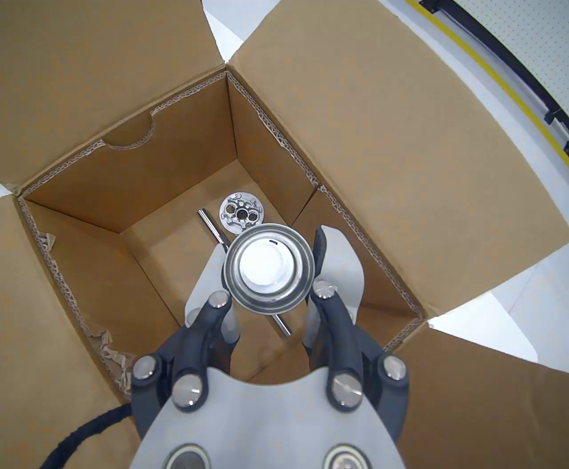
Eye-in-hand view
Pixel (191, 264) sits 31.8 cm from the camera.
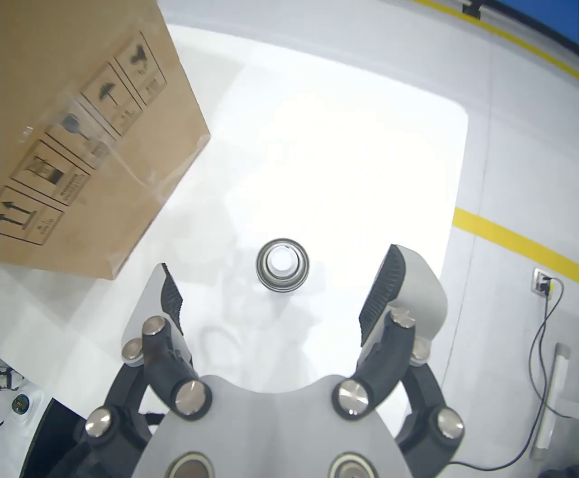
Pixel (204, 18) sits 133.4 cm from the camera.
